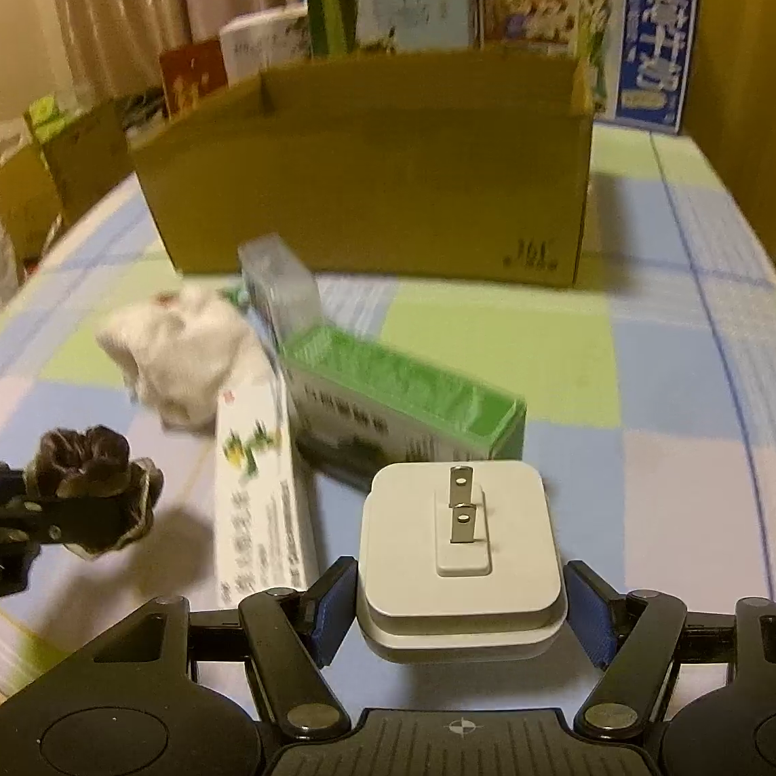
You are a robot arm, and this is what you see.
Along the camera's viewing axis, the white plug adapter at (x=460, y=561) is 12.5 centimeters out.
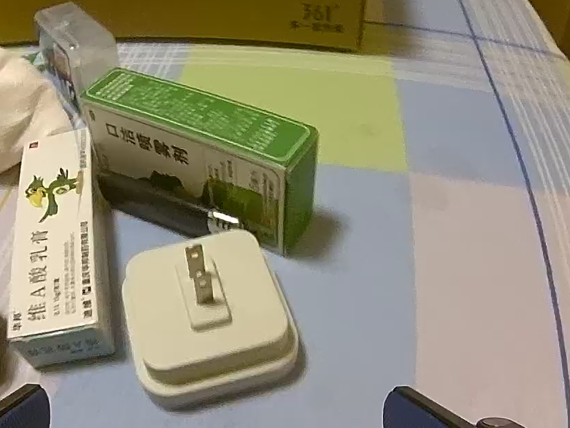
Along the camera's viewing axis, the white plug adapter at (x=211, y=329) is 19.2 centimeters out.
